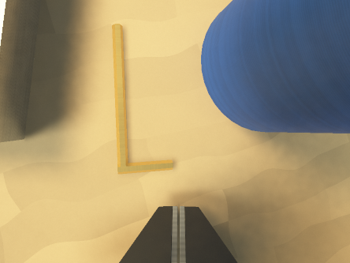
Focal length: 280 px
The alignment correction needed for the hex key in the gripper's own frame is 0.024 meters left and 0.034 meters up.
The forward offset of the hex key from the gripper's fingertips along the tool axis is 0.019 meters.
